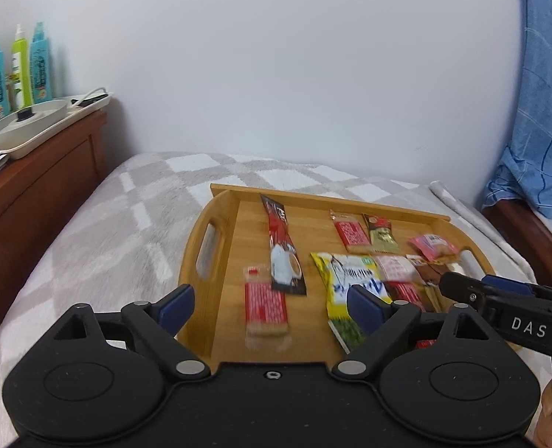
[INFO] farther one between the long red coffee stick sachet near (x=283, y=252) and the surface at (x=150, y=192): surface at (x=150, y=192)
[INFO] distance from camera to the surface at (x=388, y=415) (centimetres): 4.3
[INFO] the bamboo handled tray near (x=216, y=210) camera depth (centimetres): 30.9
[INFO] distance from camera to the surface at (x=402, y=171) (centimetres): 60.2
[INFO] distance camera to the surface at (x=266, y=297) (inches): 9.6
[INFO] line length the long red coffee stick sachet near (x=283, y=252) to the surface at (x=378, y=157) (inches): 16.5
